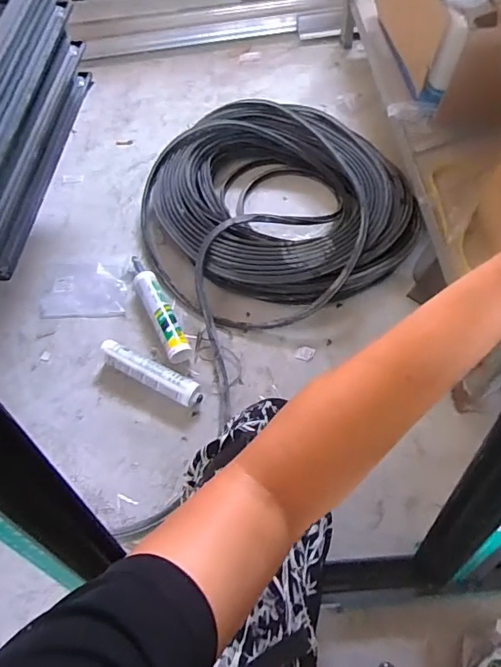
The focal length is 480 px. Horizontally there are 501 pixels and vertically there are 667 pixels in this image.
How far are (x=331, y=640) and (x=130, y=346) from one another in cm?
66.3

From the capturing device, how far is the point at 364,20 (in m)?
1.27

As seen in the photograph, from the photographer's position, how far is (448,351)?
320 millimetres

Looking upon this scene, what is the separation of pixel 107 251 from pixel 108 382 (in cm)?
34.9

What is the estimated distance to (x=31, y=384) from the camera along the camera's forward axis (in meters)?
1.02

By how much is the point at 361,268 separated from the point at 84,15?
1.35 metres

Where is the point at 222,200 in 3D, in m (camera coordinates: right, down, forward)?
(-0.068, -0.327, 1.181)

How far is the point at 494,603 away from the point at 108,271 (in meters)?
0.98

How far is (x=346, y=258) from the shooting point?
985 millimetres

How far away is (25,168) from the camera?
34.37 inches

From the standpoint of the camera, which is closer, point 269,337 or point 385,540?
point 385,540

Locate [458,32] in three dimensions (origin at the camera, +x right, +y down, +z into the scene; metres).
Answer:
(0.414, -0.601, 0.959)

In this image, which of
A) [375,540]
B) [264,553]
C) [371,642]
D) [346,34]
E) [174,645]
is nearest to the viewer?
[174,645]

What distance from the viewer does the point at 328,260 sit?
996mm

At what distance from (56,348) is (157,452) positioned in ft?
1.09

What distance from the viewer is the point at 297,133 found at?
45.66 inches

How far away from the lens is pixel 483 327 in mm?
311

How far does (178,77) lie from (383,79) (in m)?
0.62

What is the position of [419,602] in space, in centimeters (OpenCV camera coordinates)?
(27.3, 43.6, 78.0)

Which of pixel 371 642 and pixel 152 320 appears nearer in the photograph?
pixel 371 642

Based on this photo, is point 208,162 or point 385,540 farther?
point 208,162

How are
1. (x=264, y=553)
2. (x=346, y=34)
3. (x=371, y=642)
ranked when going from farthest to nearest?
(x=346, y=34) > (x=371, y=642) > (x=264, y=553)

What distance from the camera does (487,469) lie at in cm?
50.5
